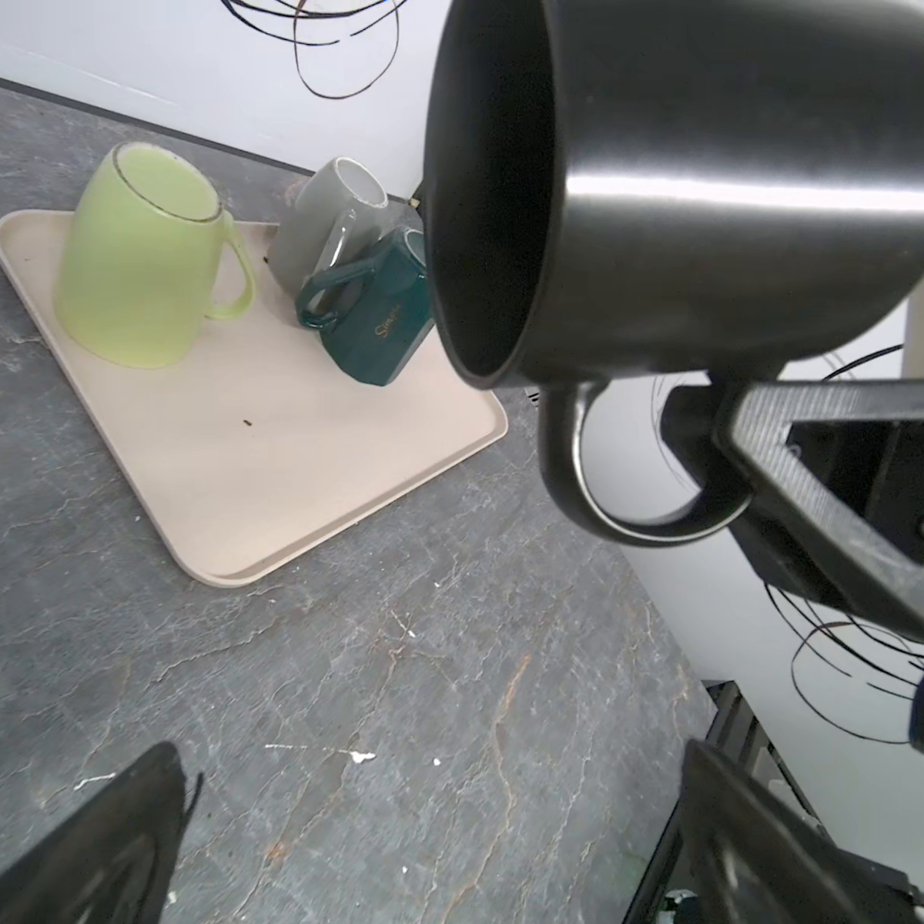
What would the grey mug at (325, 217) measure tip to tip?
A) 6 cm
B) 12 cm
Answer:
B) 12 cm
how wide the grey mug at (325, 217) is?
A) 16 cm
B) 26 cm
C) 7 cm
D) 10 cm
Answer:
C) 7 cm
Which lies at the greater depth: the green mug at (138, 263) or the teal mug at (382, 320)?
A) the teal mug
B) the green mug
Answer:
A) the teal mug
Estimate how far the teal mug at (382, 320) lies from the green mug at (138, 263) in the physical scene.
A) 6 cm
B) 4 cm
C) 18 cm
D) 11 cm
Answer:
C) 18 cm
